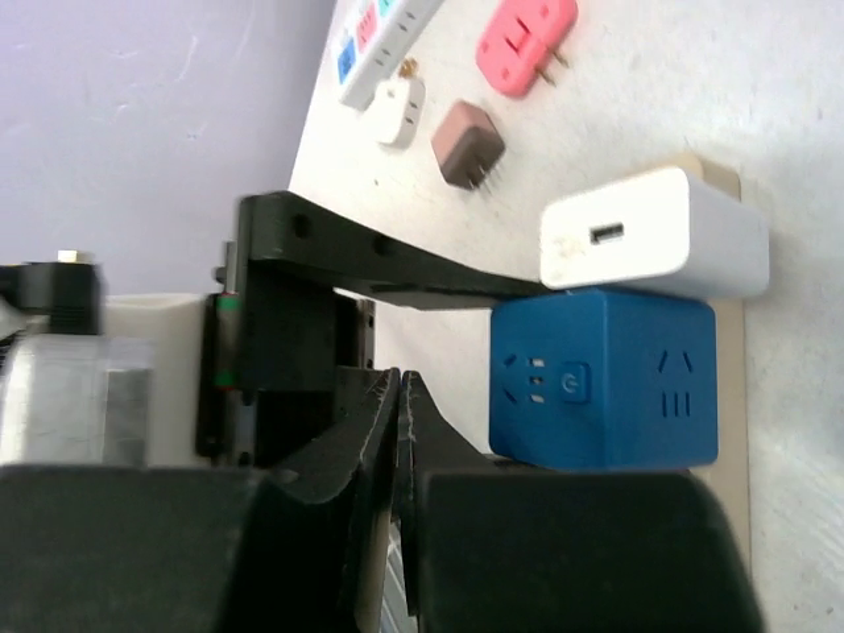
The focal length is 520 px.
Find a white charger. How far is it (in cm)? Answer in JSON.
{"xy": [661, 231], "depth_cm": 15.0}
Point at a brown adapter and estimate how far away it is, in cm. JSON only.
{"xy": [467, 144], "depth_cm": 33.5}
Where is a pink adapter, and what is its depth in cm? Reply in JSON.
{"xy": [525, 32], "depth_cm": 31.2}
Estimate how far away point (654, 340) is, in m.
0.166
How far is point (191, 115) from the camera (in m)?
0.664
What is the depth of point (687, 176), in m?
0.146
